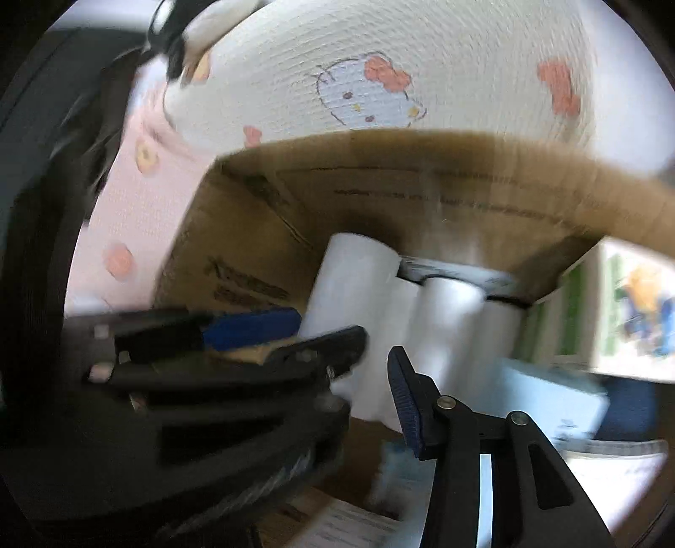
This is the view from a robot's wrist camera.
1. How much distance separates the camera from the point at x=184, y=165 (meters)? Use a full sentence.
Looking through the camera, the point at x=184, y=165 is about 0.378 meters away.
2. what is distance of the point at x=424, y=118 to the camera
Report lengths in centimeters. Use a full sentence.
The distance between the lens and the point at x=424, y=118 is 20.5 centimeters.
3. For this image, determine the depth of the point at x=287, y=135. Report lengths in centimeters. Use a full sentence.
From the viewpoint of this photo, the point at x=287, y=135 is 29.1 centimeters away.
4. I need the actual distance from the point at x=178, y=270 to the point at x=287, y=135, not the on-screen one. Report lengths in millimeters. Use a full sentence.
The 3D distance between the point at x=178, y=270 and the point at x=287, y=135 comes to 250 millimeters.
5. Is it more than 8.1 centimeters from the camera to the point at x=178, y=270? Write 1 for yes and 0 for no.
1
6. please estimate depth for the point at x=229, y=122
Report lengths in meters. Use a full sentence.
Seen from the camera, the point at x=229, y=122 lies at a depth of 0.277 meters.
